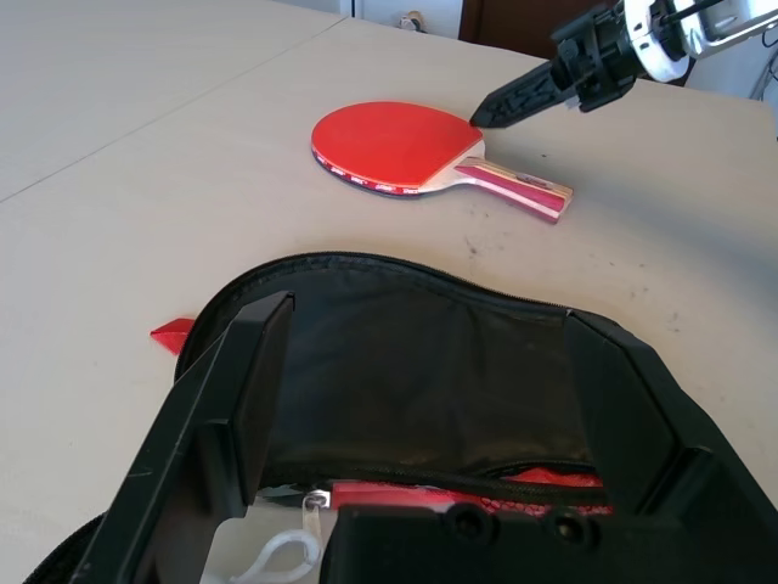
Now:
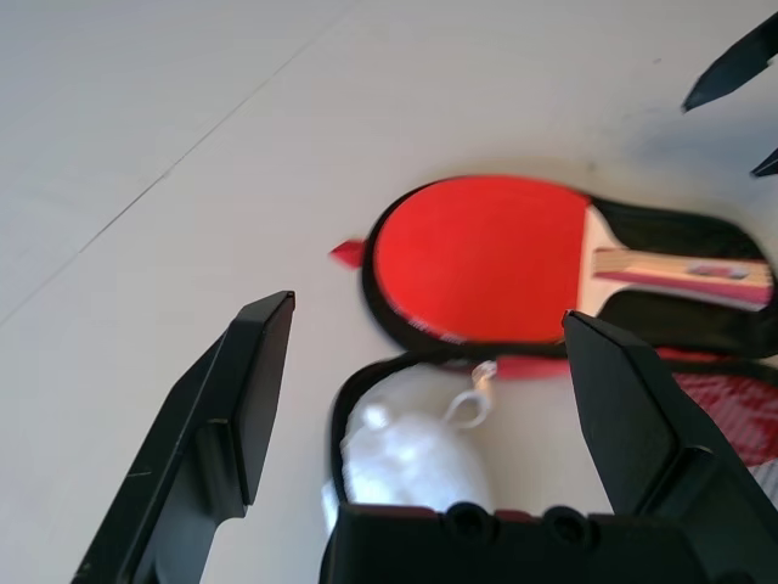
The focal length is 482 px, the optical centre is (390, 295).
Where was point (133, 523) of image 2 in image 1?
on the gripper
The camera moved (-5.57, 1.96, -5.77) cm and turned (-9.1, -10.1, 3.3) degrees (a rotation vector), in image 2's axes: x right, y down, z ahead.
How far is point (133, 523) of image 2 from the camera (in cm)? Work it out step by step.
Same point in image 1: it moves with the camera, so can't triangulate
Depth by eye ≈ 6.1 cm
